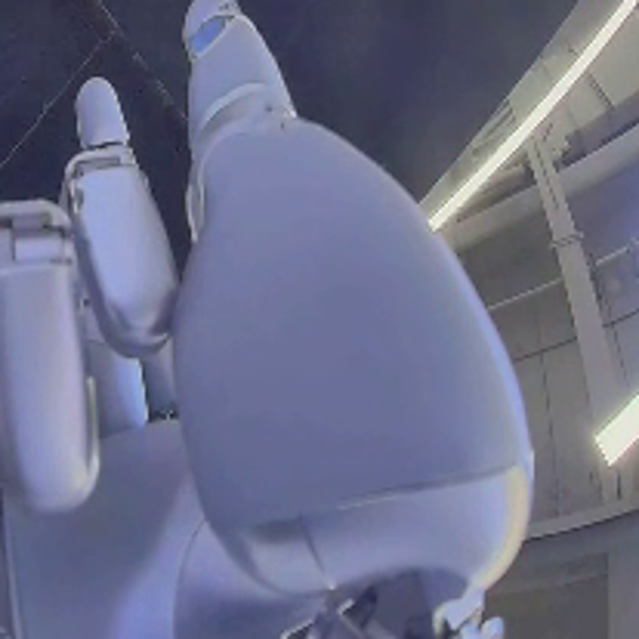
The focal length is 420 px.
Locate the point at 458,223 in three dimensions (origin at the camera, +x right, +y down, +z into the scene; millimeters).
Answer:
(1119, -557, 3291)

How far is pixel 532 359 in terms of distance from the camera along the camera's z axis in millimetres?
2619

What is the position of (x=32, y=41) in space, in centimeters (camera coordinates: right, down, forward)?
(-47.6, -35.7, 51.6)

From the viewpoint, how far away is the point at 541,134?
2944mm

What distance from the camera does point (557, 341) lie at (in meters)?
2.540

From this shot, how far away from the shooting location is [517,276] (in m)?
2.909

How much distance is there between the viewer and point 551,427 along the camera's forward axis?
2381 millimetres

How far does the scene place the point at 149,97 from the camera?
733 millimetres

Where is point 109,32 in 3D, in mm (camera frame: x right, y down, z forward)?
(-400, -437, 652)

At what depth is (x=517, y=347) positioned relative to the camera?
2.712 m

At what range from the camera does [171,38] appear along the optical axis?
0.733 metres

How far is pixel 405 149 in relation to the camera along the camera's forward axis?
1.138m
